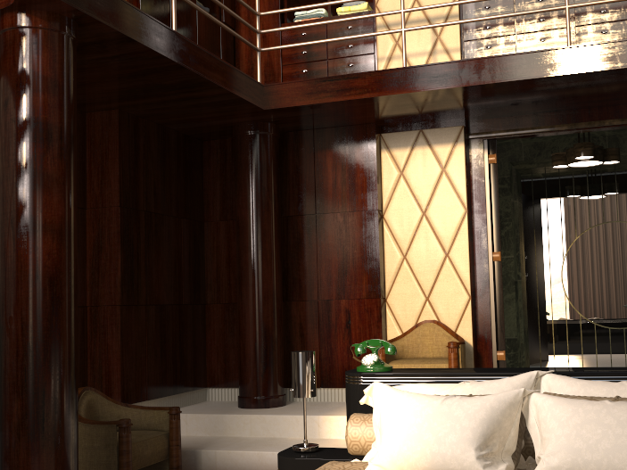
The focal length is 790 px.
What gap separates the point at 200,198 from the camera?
590 centimetres

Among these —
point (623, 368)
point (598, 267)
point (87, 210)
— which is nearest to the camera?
point (623, 368)

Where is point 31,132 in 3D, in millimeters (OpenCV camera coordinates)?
(-1158, -422, 3339)

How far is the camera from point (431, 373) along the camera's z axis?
3.08 meters

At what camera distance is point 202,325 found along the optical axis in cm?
580

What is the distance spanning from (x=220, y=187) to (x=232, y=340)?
3.69 feet

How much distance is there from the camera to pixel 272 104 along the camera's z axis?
5078 mm

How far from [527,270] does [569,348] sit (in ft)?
2.53

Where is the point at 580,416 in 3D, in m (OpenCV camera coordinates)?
(0.77, 0.52, 2.23)

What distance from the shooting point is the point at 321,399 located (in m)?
5.51

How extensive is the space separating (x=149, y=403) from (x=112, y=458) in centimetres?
131

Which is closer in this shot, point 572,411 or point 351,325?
point 572,411

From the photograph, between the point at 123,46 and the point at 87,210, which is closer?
the point at 123,46

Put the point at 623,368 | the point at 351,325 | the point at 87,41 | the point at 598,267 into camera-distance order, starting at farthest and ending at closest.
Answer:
the point at 598,267 > the point at 351,325 > the point at 87,41 > the point at 623,368

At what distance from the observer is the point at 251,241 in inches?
211

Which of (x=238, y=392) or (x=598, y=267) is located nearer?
(x=238, y=392)

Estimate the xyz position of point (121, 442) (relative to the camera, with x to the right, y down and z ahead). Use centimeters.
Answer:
(-92, 100, 386)

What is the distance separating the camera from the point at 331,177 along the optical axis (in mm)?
5589

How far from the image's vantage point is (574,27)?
17.1 ft

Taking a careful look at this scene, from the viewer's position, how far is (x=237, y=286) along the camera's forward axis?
213 inches

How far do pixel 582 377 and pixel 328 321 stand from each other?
2787 mm

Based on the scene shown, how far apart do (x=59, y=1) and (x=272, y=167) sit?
2.33 m

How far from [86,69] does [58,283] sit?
1372mm
